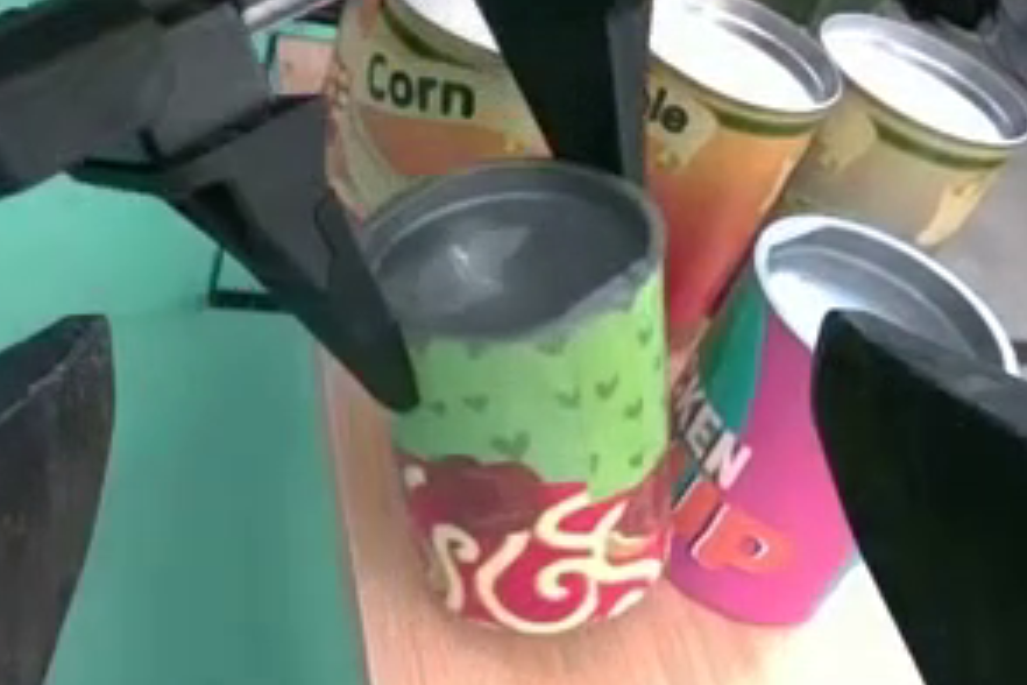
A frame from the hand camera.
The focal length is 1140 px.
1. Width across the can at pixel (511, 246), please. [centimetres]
5.6
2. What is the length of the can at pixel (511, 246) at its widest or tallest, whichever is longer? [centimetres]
10.3
